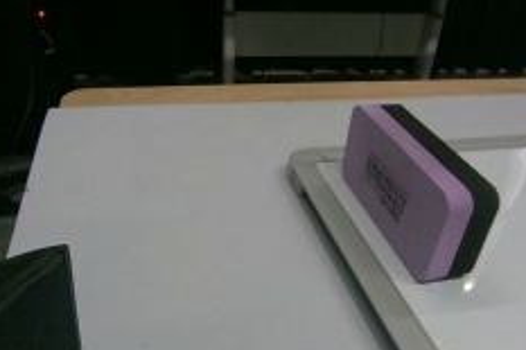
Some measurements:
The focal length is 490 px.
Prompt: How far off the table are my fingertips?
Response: The drop is 9.4cm.

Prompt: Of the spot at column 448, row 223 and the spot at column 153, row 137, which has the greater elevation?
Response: It's the spot at column 448, row 223.

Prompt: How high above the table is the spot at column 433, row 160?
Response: It's 6.0cm up.

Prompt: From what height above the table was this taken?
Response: It's 17.0cm up.

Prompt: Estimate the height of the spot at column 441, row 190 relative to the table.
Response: Its height is 5.9cm.

